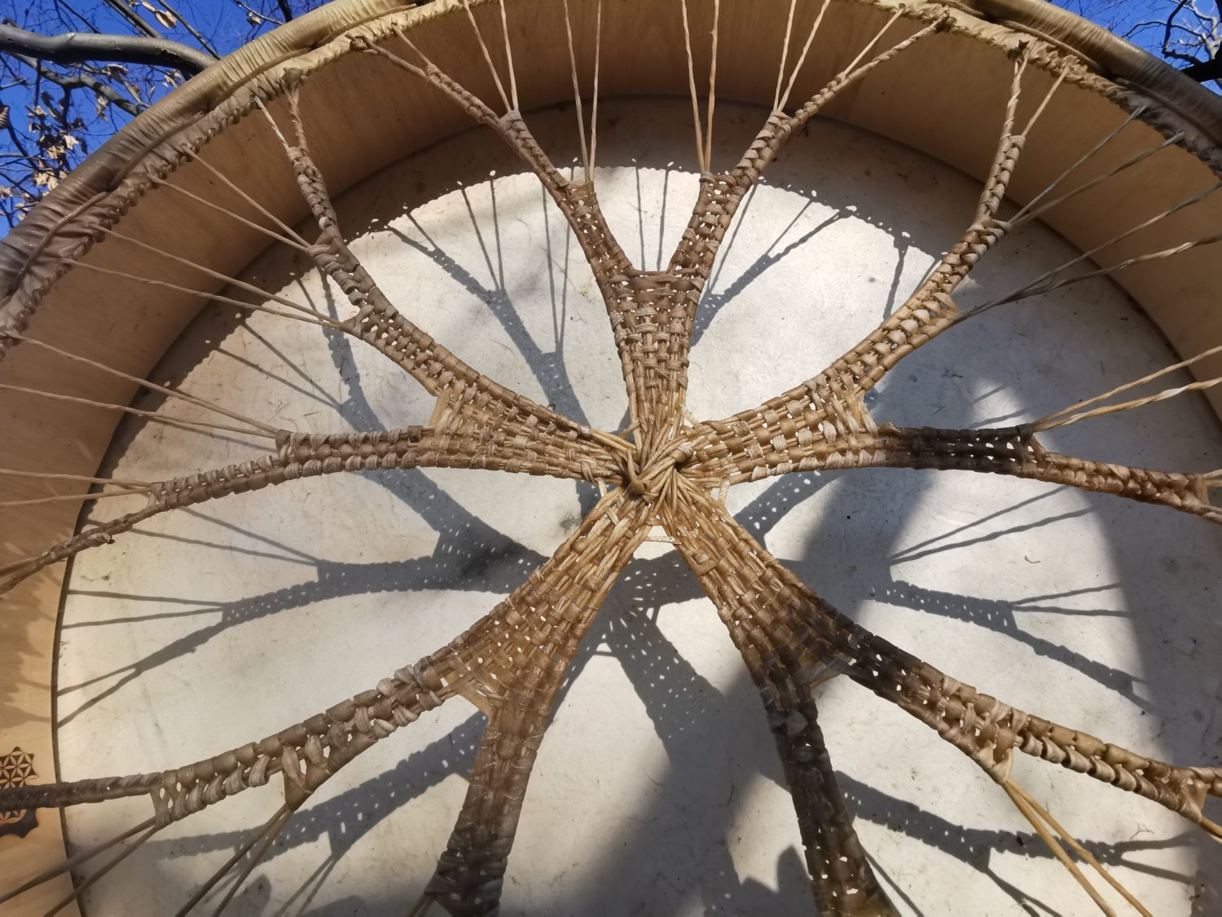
Input: What's the range from the camera to the woven spoke at pixel column 406, row 337?
Output: Roughly 30.5 centimeters.
